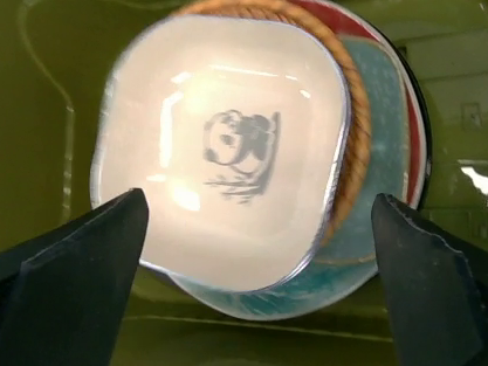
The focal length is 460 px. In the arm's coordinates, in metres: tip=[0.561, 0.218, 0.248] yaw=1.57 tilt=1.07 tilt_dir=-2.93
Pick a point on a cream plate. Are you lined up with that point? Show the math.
Cream plate: at (220, 152)
Going straight down, the gripper lands at: (328, 208)
Error right in the image ≈ -0.062 m
Error up in the image ≈ 0.031 m
Image right, in the arm's axes = (cos(yaw), sin(yaw)) = (cos(1.57), sin(1.57)) = (0.001, 1.000)
Image up, in the arm's axes = (-sin(yaw), cos(yaw)) = (-1.000, 0.001)
Move = error right × image right + error up × image up = -0.062 × (0.001, 1.000) + 0.031 × (-1.000, 0.001) = (-0.031, -0.062) m
Target = tip + move = (0.561, 0.218) + (-0.031, -0.062) = (0.530, 0.156) m
Length of the move = √((-0.031)² + (-0.062)²) = 0.069 m
Lined up (within 0.02 m)? 0.069 ≥ 0.02, so no
